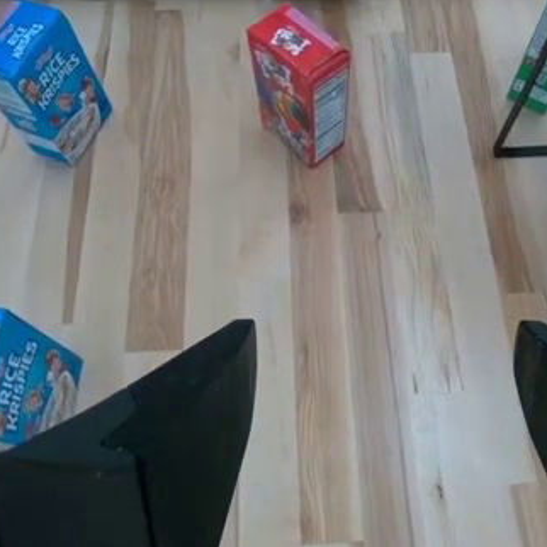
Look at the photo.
How far forward of the tool tip is the box located at [28, 62], along the tool axis? Use mm. Digits only.
=> 337
to point at the box located at [28, 62] how must the gripper move in left right and up down
Use mm. Digits only. Positive means right and down.
=> (-244, -45)
